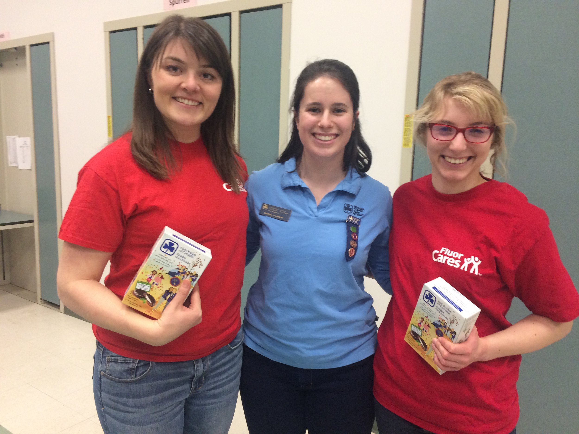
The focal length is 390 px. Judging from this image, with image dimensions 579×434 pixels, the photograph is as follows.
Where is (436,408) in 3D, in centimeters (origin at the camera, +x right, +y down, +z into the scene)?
(38, 50, 101)

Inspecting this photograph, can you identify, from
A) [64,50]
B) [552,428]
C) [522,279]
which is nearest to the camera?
[522,279]

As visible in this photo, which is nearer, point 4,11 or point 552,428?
point 552,428

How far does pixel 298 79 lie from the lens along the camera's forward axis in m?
1.30

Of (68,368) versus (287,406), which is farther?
(68,368)

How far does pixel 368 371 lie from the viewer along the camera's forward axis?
1.20 meters

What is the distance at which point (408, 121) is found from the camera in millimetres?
1934

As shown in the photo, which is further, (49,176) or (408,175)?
(49,176)

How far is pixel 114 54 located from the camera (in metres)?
2.98

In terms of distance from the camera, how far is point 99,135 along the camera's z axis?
10.5ft

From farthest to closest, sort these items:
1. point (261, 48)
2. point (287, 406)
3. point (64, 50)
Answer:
point (64, 50) → point (261, 48) → point (287, 406)

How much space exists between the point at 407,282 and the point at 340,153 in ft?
1.58

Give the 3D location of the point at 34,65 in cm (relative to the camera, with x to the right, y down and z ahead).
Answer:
(-229, -136, 349)

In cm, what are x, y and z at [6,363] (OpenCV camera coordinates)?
(-200, 104, 274)

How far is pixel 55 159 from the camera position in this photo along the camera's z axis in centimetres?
345

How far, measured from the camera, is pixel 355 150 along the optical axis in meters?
1.36

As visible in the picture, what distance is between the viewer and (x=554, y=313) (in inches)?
38.2

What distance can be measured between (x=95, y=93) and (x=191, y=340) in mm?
2818

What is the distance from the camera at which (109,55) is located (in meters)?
3.01

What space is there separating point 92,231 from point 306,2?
71.3 inches

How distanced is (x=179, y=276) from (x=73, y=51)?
3.16m

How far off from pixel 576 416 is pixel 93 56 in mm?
3847

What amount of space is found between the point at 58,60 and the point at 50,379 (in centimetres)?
257
